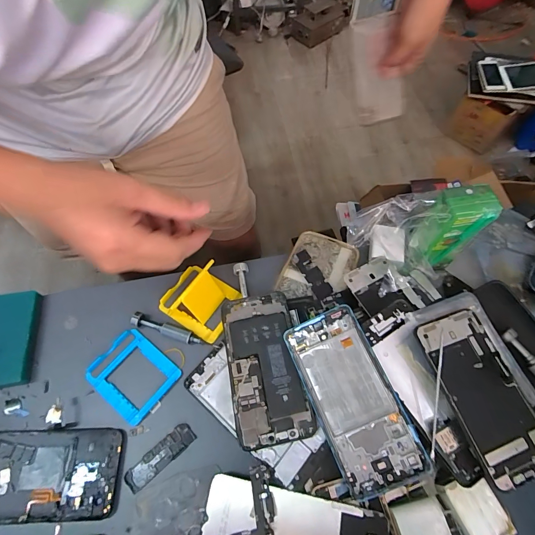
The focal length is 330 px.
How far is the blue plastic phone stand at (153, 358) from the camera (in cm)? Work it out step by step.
Edge pixels: (106, 350), (159, 403)
Physical size ≈ 8.2 cm
Apparent size = √((159 - 106)² + (403 - 350)²) = 75 px
Distance from the camera = focal length · physical size / apparent size = 330 · 8.2 / 75 = 36.1 cm
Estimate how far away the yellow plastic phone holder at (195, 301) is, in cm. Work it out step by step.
Edge pixels: (213, 259), (170, 317)
Physical size ≈ 8.3 cm
Apparent size = √((213 - 170)² + (317 - 259)²) = 72 px
Distance from the camera = focal length · physical size / apparent size = 330 · 8.3 / 72 = 38.0 cm
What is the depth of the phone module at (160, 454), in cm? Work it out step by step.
Edge pixels: (127, 486), (191, 428)
Physical size ≈ 8.5 cm
Apparent size = √((191 - 127)² + (486 - 428)²) = 86 px
Distance from the camera = focal length · physical size / apparent size = 330 · 8.5 / 86 = 32.6 cm
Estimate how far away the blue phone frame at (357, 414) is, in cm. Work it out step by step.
Edge pixels: (317, 315), (396, 487)
Physical size ≈ 18.2 cm
Apparent size = √((396 - 317)² + (487 - 315)²) = 189 px
Distance from the camera = focal length · physical size / apparent size = 330 · 18.2 / 189 = 31.8 cm
